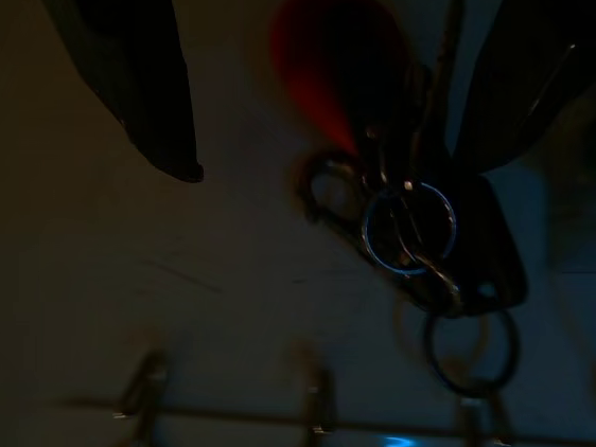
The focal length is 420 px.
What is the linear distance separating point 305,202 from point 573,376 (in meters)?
0.09

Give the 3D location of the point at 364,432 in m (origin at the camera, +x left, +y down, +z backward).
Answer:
(-0.018, 0.056, -0.111)

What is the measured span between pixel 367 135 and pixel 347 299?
0.05 metres

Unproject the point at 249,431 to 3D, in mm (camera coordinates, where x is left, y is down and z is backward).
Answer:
(13, 55, -110)

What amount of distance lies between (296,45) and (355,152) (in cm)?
3.1

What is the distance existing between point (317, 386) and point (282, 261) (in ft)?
0.12

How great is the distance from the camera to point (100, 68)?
0.223 feet

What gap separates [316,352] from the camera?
0.377 ft

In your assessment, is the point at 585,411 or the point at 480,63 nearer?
the point at 480,63

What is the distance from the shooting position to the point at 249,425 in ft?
0.36

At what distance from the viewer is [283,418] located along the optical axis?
0.364 ft

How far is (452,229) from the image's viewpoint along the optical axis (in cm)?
9.8

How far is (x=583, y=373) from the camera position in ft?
0.38

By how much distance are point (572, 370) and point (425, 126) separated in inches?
3.18

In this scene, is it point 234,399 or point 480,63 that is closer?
point 480,63

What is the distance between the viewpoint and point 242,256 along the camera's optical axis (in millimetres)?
117

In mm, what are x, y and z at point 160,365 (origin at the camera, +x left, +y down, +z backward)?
(37, 39, -113)

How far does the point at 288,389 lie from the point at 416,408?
0.04 m

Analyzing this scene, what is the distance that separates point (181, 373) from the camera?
11.2 cm

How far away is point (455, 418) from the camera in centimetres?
11.2
